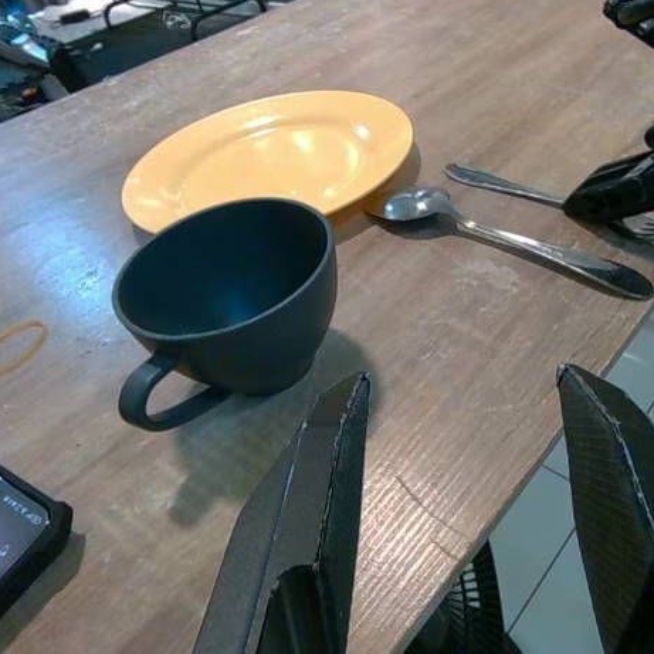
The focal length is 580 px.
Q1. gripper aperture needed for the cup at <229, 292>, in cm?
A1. Approx. 8.2 centimeters.

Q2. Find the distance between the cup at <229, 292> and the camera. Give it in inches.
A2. Approx. 11.2 inches.

